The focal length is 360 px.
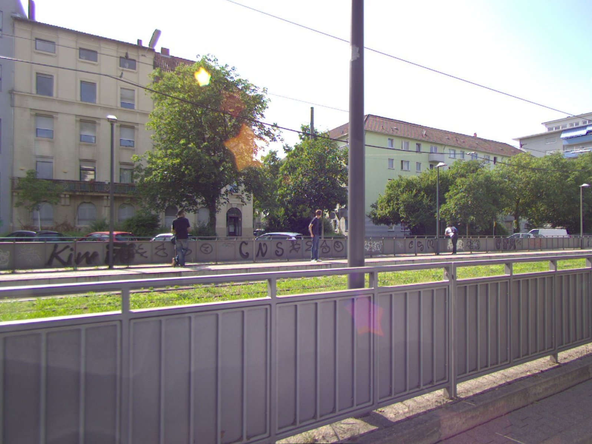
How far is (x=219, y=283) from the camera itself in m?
10.1

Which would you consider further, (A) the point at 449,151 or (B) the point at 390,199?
(A) the point at 449,151

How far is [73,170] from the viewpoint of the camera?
33.3m

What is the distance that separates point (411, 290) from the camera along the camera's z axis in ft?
28.1

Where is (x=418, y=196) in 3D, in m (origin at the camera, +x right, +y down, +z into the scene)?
(12.79, -2.52, 37.16)

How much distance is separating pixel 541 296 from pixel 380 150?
48521 mm

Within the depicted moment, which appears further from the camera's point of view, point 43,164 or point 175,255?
point 43,164

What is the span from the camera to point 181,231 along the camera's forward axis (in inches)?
463

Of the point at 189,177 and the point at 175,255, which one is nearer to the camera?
the point at 175,255

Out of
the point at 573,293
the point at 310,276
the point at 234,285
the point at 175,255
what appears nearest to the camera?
the point at 573,293

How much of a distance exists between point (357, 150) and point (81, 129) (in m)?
37.7

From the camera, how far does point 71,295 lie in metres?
8.30

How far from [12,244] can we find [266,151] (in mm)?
52092

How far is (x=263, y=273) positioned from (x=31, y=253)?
21.8ft

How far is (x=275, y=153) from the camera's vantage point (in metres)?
62.2

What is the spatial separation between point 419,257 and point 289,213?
16.6m

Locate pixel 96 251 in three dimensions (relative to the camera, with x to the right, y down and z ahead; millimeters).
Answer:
(-6177, 875, 11740)

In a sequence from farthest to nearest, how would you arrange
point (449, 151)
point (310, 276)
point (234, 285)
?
point (449, 151), point (310, 276), point (234, 285)

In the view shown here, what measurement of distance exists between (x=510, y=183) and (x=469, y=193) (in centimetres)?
1359

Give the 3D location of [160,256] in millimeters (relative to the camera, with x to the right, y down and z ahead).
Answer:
(-4535, 1103, 12571)

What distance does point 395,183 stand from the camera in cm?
3897

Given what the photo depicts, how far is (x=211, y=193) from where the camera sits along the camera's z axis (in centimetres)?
2632

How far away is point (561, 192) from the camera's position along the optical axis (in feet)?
139
